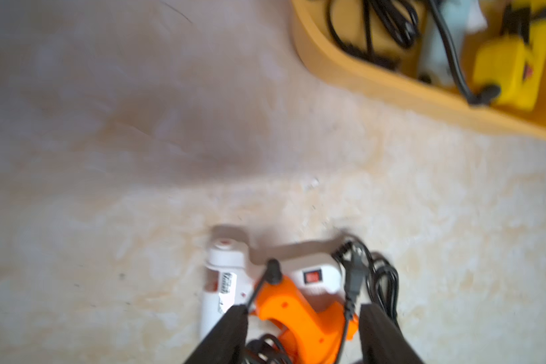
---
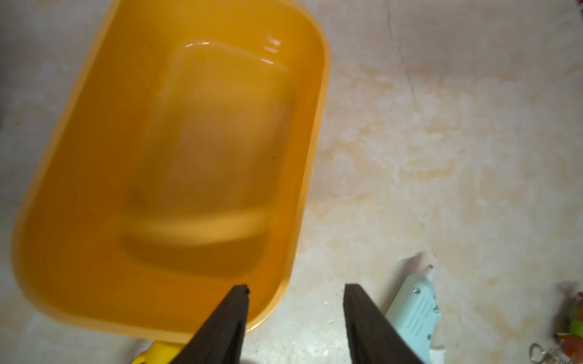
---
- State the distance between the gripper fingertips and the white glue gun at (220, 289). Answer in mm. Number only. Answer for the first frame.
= 98
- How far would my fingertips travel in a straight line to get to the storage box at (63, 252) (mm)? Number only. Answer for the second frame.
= 162
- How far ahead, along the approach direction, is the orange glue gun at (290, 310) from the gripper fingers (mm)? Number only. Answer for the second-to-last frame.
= 46
